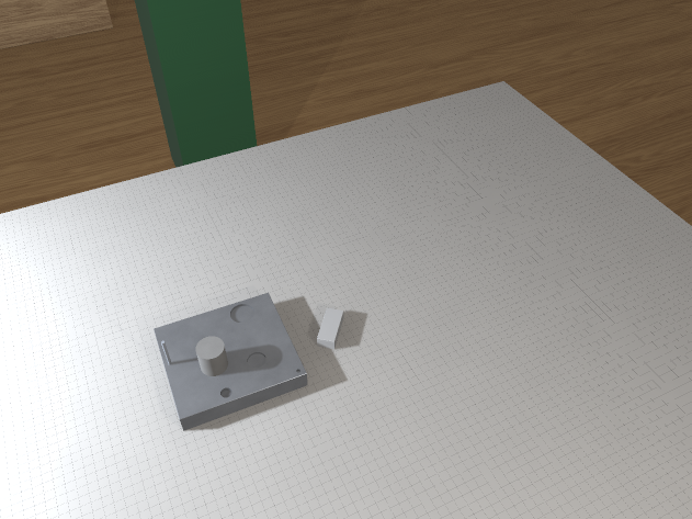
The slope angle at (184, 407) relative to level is 0 deg.
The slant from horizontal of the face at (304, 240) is 0 deg.
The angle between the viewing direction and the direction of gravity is 44 deg.
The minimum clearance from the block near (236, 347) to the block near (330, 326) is 1.4 in.
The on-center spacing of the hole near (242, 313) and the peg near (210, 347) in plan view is 3.6 in.
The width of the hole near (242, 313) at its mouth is 1.4 in.
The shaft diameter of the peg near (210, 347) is 1.4 in.
